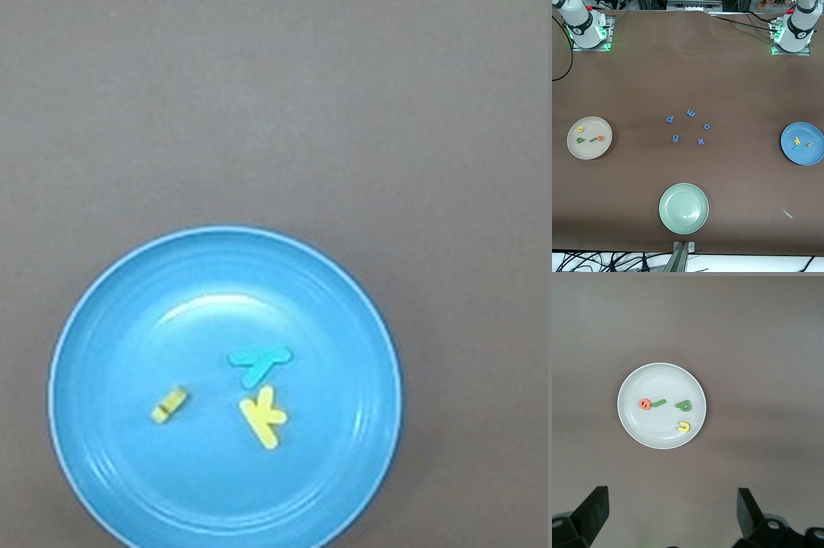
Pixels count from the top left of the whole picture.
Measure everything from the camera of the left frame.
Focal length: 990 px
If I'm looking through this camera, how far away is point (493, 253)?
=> 57.8 cm
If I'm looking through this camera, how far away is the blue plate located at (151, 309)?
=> 56.3 cm
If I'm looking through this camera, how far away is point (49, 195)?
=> 56.7 cm
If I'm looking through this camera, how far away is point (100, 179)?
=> 56.9 cm
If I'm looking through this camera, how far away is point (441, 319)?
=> 57.7 cm
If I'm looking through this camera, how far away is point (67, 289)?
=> 56.8 cm
